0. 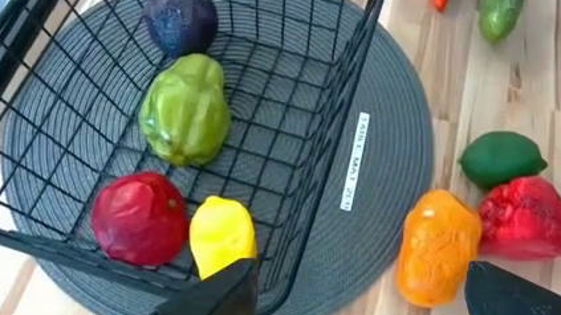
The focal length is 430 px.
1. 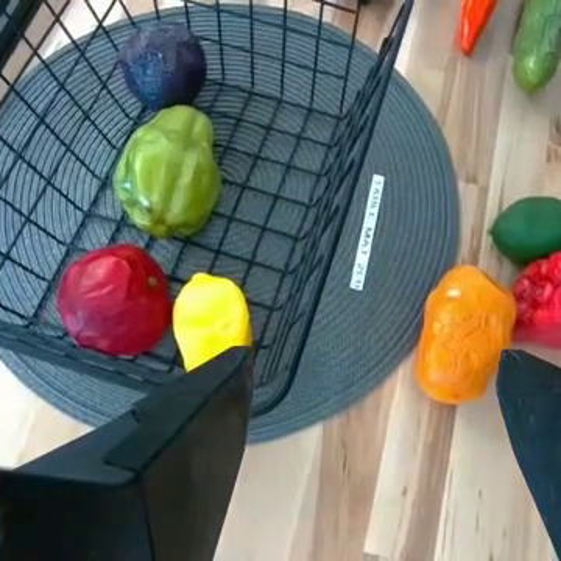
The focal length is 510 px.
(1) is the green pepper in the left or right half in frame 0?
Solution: Left.
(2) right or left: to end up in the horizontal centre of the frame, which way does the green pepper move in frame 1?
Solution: Right.
